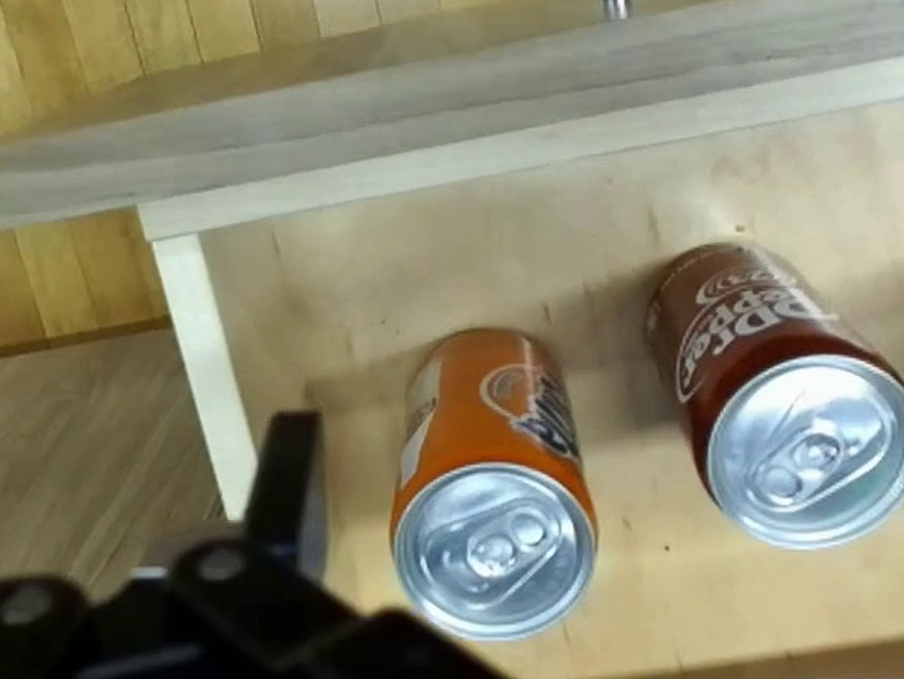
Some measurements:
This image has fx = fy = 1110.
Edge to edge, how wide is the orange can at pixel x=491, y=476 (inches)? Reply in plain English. Side to side, the width of the orange can at pixel x=491, y=476 is about 2.0 in.
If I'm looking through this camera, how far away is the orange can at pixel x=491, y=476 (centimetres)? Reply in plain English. The range from the camera to the orange can at pixel x=491, y=476 is 28.7 cm.
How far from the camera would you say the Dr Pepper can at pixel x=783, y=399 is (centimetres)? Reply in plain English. In camera coordinates, the Dr Pepper can at pixel x=783, y=399 has a depth of 28.0 cm.
